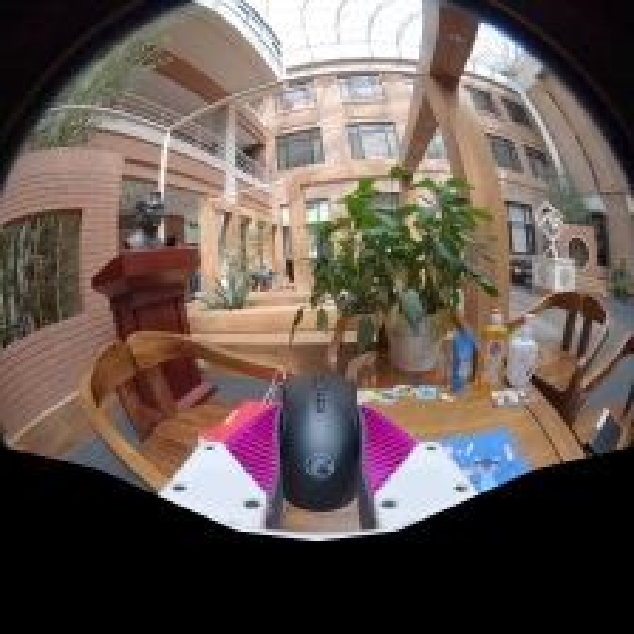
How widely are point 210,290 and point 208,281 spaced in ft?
0.683

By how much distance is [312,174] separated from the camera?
4287 millimetres

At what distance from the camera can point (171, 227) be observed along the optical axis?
5412mm

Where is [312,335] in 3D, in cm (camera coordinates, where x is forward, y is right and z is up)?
(185.9, -3.5, -14.4)

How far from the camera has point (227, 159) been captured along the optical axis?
545.0 cm

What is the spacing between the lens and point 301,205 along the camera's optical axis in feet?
14.728

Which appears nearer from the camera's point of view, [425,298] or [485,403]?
[485,403]

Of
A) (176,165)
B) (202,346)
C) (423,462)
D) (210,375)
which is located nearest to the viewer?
(423,462)

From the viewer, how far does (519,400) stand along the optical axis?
432 millimetres

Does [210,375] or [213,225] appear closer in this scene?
[210,375]

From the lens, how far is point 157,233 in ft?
4.201

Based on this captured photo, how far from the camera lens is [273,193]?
7.331 m

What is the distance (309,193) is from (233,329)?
4.957 m

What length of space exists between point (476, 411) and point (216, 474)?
1.907ft

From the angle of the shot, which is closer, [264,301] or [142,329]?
[142,329]

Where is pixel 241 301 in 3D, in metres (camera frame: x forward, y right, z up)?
(3.034, -0.953, 0.187)

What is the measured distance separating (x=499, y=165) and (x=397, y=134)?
3047 mm

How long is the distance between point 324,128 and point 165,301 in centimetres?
712.7

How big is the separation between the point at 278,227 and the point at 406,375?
714.8cm

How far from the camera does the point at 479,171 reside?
3.978 feet

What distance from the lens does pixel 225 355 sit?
0.873 metres

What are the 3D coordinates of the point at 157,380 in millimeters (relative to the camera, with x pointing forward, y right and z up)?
(778, -614, -247)

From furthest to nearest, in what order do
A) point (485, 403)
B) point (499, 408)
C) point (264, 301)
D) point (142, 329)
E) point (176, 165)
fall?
point (176, 165) > point (264, 301) > point (142, 329) > point (485, 403) > point (499, 408)
